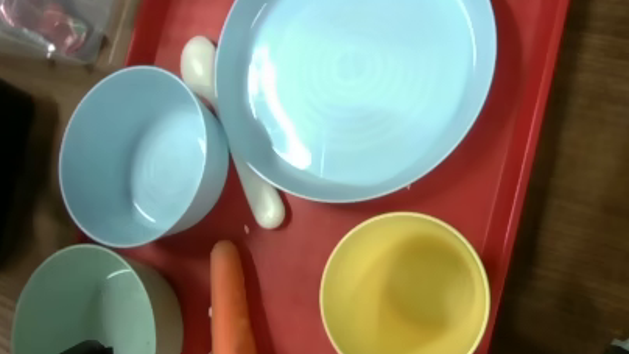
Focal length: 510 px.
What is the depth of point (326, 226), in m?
0.325
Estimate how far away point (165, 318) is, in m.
0.323
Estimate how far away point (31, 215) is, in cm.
40.9
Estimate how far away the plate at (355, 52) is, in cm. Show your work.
True size ≈ 18.5 cm
Edges: (215, 60), (495, 60)
Size in pixels = 495 − 215 = 280 px
Distance from the camera = focal length × true size / size in pixels = 510 × 18.5 / 280 = 33.7 cm
